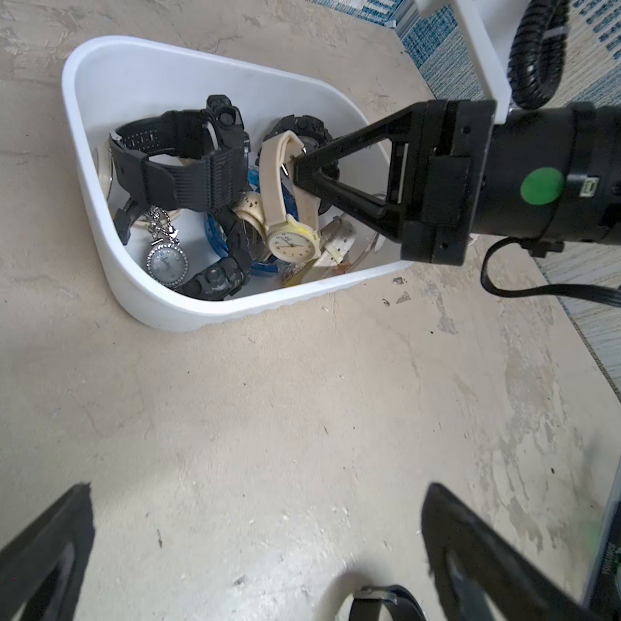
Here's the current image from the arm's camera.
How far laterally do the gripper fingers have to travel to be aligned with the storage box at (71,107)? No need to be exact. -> Left: 0.09 m
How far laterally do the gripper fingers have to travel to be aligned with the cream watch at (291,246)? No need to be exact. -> Right: 0.02 m
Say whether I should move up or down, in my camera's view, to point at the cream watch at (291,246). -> Up
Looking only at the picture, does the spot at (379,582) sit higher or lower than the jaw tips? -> Lower
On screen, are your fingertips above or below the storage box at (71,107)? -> Below
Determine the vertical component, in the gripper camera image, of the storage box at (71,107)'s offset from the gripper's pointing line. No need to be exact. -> Up: 0.09 m
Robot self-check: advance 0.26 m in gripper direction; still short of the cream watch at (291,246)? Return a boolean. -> False
